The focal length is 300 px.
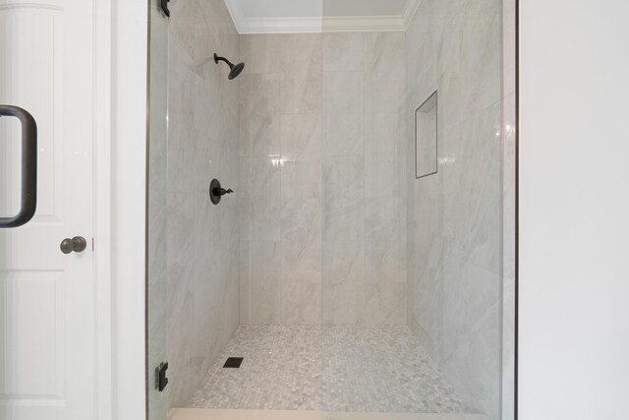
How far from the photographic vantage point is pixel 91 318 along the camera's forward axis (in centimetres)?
112

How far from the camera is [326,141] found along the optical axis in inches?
49.8

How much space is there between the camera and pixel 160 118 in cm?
123

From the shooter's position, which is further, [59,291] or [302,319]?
[302,319]

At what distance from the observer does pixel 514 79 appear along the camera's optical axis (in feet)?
3.54

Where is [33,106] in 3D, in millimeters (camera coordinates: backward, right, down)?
(-1114, -1028, -378)

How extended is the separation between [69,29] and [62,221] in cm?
70

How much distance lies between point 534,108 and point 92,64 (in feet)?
5.12

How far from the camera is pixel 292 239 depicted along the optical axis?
8.24 feet

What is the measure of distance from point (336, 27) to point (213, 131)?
103 cm

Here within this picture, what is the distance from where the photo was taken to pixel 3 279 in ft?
3.63

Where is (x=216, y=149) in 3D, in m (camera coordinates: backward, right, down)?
(-1.98, -0.64, -0.40)

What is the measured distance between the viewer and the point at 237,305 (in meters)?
2.43

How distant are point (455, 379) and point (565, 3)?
4.29 feet

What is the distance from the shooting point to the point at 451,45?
119 centimetres

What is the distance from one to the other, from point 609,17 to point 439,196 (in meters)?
0.66

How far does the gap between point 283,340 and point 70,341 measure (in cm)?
130

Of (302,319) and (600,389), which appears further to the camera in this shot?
(302,319)

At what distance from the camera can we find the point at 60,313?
3.68 ft

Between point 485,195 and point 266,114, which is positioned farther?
point 266,114

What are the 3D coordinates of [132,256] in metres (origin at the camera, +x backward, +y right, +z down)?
(-1.15, -0.69, 0.17)

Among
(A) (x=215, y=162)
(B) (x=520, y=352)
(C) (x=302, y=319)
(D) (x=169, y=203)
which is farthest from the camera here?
(C) (x=302, y=319)

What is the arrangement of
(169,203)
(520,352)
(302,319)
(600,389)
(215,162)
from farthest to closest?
(302,319) > (215,162) > (169,203) > (520,352) > (600,389)
